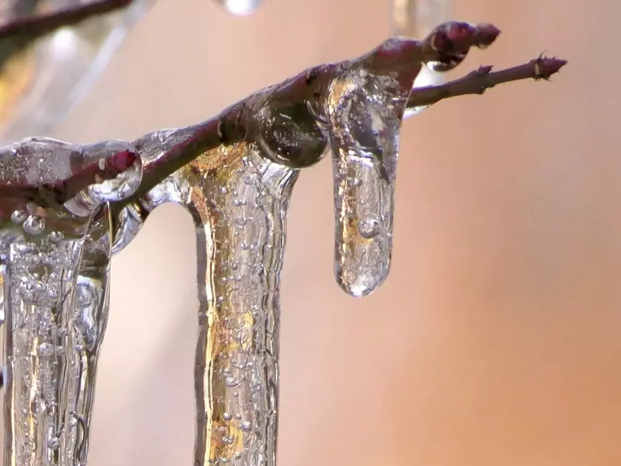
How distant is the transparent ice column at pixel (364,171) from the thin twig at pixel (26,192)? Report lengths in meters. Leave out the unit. 0.038
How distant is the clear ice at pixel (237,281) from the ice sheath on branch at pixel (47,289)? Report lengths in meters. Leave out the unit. 0.027
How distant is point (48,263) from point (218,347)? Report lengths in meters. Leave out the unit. 0.029
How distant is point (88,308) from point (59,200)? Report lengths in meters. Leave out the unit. 0.023
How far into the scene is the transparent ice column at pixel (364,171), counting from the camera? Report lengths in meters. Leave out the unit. 0.118
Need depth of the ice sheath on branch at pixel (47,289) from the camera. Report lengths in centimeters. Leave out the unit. 12.9
